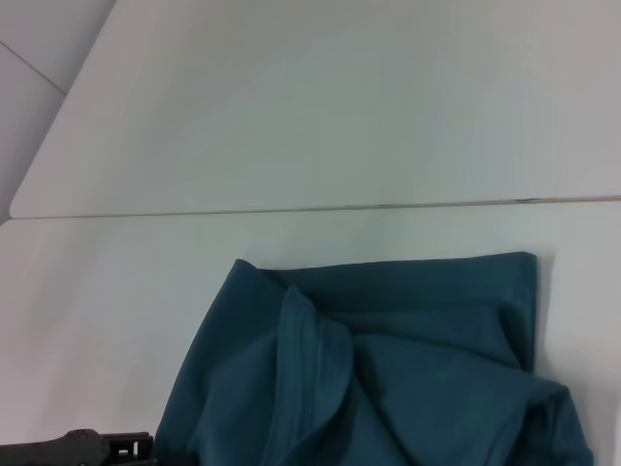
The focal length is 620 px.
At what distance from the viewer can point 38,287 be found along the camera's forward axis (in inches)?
28.15

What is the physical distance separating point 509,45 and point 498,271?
0.20 meters

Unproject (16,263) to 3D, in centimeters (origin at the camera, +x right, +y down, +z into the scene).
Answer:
(-35.6, 3.8, 76.8)

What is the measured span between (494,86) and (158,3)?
23.25 inches

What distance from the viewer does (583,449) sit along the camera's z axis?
329mm

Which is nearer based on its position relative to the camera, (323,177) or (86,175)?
(323,177)

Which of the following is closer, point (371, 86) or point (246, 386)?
point (246, 386)

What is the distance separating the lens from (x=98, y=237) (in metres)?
0.70

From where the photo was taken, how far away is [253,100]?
665mm

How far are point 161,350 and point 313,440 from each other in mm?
216

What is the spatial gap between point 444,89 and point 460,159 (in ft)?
0.26

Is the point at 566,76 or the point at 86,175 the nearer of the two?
the point at 566,76

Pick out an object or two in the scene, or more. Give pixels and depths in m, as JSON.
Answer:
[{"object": "shirt", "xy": [395, 399], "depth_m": 0.385}]

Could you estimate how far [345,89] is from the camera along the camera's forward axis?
1.945 feet

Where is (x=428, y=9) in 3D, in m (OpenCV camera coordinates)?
(0.109, -0.207, 0.583)

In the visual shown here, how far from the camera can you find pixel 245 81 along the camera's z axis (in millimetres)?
692

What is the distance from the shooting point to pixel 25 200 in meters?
0.84

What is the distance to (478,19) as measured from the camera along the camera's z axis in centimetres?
54.1
